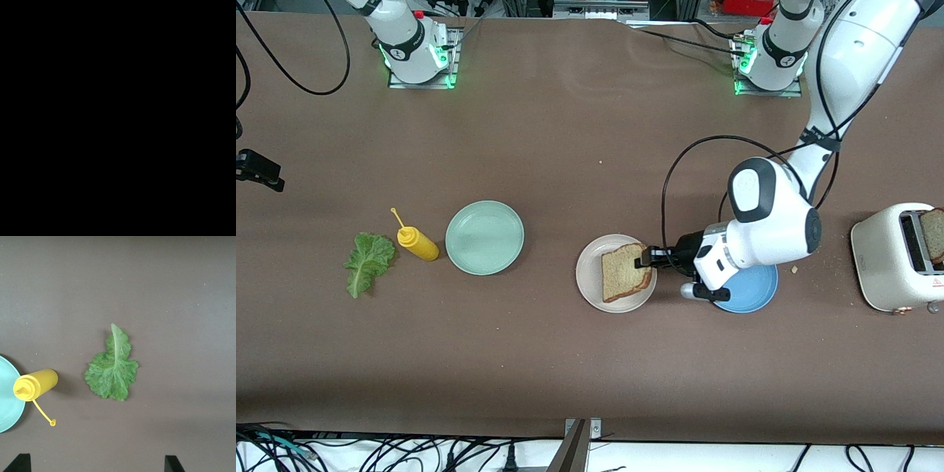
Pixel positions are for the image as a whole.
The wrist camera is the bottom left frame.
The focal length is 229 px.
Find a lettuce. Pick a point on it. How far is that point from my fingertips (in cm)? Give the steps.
Where the fingertips would meet: at (99, 460), depth: about 16.4 cm
Lettuce: at (113, 367), depth: about 51.7 cm
Forward = object depth - fingertip depth = 51.7 - 16.4 = 35.3 cm
Right of the fingertips: about 0.8 cm
Down from the fingertips: about -8.1 cm
Total distance = sqrt(forward^2 + right^2 + down^2) = sqrt(35.3^2 + 0.8^2 + (-8.1)^2) = 36.2 cm
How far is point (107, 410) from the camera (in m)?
0.549
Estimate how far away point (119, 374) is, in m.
0.522
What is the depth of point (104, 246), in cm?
49.6
